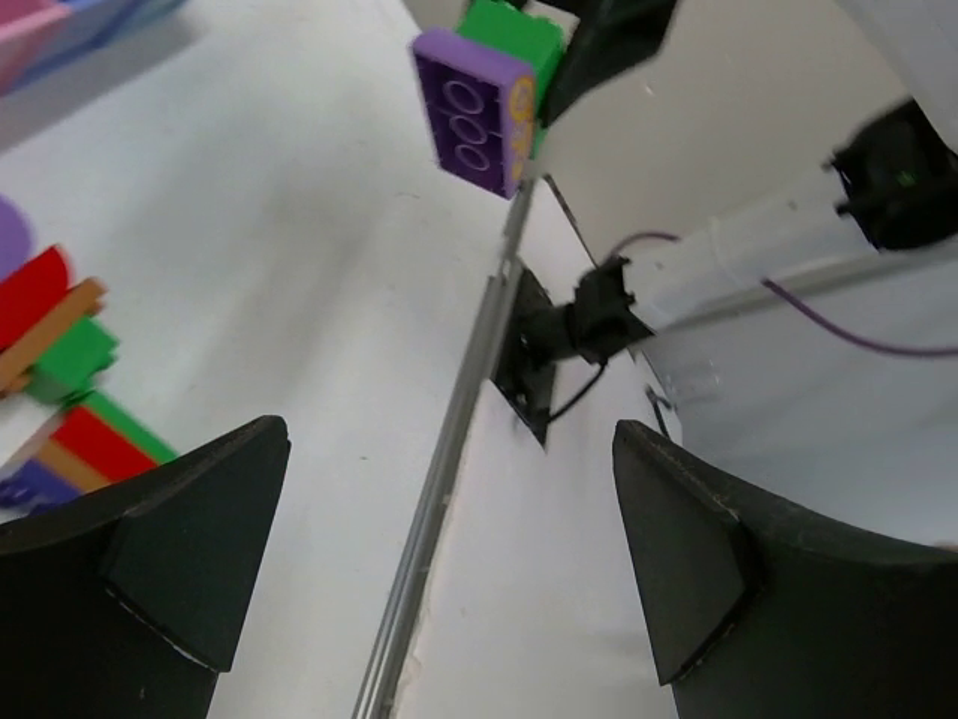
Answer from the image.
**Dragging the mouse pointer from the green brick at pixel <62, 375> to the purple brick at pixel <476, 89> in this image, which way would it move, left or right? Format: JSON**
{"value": "right"}

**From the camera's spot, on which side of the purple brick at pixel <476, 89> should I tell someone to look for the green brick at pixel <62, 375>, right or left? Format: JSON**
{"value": "left"}

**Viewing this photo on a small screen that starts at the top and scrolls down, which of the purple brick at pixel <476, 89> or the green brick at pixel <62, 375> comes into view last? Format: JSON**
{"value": "the green brick"}

